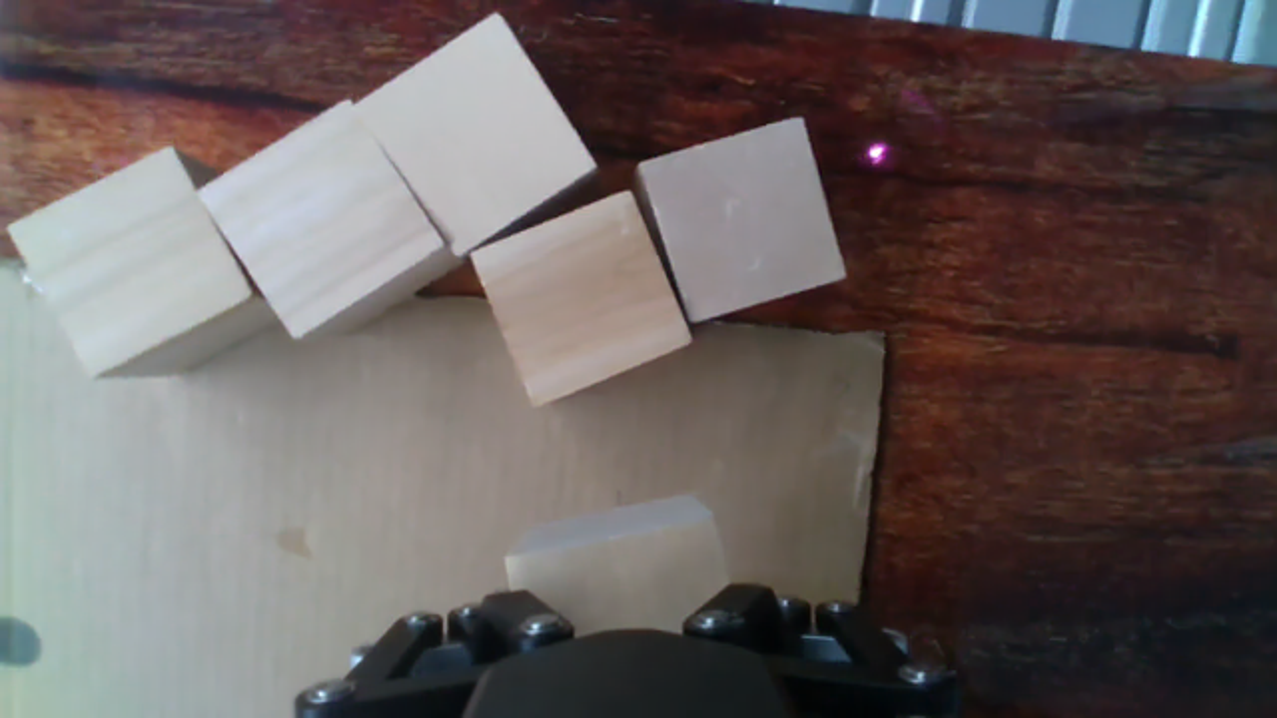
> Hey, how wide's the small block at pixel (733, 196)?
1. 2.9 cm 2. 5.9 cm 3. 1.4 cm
2
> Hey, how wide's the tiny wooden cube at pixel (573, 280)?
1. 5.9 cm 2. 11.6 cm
1
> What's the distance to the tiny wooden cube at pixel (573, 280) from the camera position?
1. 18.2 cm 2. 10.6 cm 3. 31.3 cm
3
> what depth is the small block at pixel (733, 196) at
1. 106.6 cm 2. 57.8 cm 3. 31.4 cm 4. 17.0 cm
3
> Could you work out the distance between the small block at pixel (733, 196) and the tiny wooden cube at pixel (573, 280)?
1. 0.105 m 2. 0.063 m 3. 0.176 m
2
